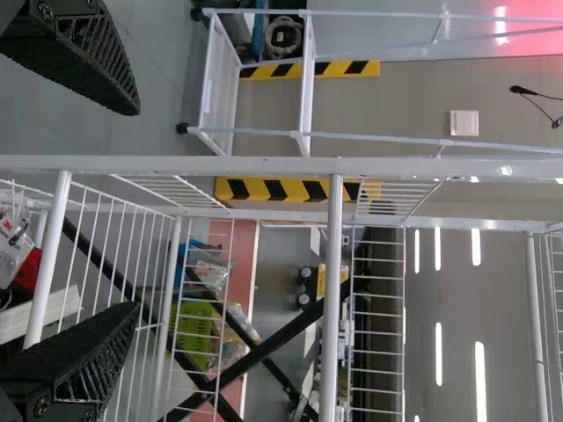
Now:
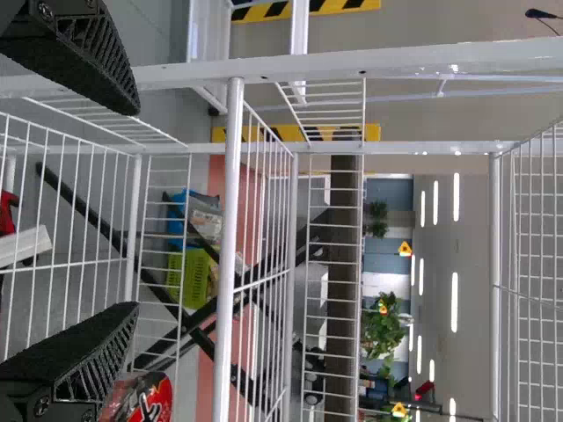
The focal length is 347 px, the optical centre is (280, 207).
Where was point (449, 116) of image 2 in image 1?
hidden
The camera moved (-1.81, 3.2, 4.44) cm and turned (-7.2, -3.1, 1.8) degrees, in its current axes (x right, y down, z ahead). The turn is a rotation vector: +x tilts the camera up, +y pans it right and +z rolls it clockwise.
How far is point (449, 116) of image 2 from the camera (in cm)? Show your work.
Same point in image 1: hidden, so can't triangulate
Depth by eye: about 142.1 cm
